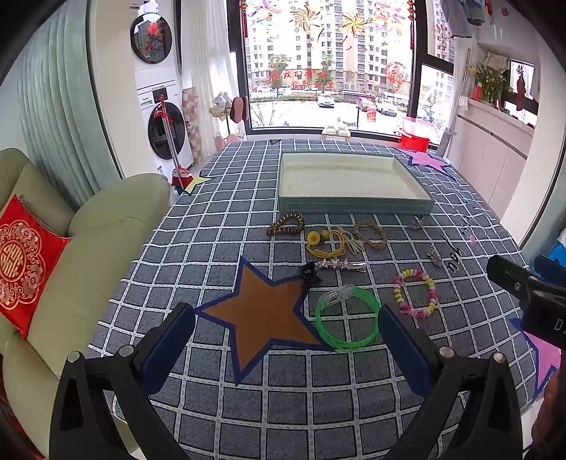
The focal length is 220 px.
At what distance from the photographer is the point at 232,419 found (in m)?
0.146

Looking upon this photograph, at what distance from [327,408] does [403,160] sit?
24.67 inches

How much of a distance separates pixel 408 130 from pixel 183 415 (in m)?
2.305

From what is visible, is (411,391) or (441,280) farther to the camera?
(441,280)

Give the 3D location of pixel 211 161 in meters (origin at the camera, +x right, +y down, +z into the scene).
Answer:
(-0.203, -0.221, 0.550)

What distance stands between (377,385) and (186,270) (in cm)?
27.3

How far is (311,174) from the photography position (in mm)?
456

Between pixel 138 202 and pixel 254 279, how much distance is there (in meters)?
0.556

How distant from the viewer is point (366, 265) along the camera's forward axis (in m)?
0.274

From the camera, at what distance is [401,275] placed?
25.1cm

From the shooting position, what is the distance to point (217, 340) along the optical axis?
0.679ft

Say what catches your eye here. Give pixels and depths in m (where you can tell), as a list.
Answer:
- green bangle (347,323)
- star hair clip (340,264): 0.271 m
- yellow flower hair tie (324,242)
- pink-and-yellow bracelet (415,292)
- woven ring (370,234)
- brown bead bracelet (286,225)

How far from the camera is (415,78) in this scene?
4.603 feet

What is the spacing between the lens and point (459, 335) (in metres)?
0.184

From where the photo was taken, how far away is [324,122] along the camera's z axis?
199.6cm

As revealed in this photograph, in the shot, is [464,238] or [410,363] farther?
[464,238]

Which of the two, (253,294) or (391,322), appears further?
(253,294)

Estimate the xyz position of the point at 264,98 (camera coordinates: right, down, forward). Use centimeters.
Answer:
(-20.9, -146.4, 187.1)
